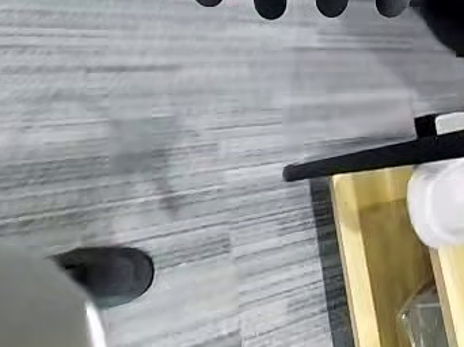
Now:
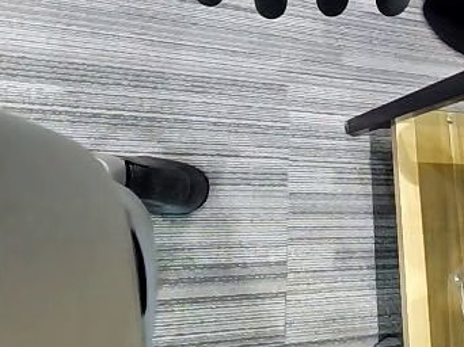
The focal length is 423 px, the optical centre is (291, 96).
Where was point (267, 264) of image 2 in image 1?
[220, 339]
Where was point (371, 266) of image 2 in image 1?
[323, 309]
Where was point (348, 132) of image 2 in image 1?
[286, 179]
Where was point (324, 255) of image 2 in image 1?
[277, 312]
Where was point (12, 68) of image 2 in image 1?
out of view
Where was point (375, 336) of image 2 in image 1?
out of view
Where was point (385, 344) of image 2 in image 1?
out of view
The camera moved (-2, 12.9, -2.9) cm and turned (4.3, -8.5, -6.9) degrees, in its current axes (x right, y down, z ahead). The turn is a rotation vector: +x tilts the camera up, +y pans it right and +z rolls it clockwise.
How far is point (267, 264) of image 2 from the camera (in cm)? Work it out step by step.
Match in image 1: (220, 339)
Lens distortion: small
Without the rotation = (220, 339) rotated by (-4.3, 8.5, 6.9) degrees = (250, 371)
Disparity in y = 371 - 264 = 107 px
Pixels from centre = 371 - 96 = 275 px
Depth = (focal length * move down - pixels from centre * move ahead) / disparity = (423 * 12.9 - 275 * (-2.9)) / 107 = (5456.7 - (-797.5)) / 107 = 6254.2 / 107 = 58.5 cm
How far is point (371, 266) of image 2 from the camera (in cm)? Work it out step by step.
Match in image 1: (323, 309)
Lens distortion: small
Without the rotation = (323, 309) rotated by (-4.3, 8.5, 6.9) degrees = (360, 361)
Disparity in y = 361 - 266 = 95 px
Pixels from centre = 361 - 96 = 265 px
Depth = (focal length * move down - pixels from centre * move ahead) / disparity = (423 * 12.9 - 265 * (-2.9)) / 95 = (5456.7 - (-768.5)) / 95 = 6225.2 / 95 = 65.5 cm
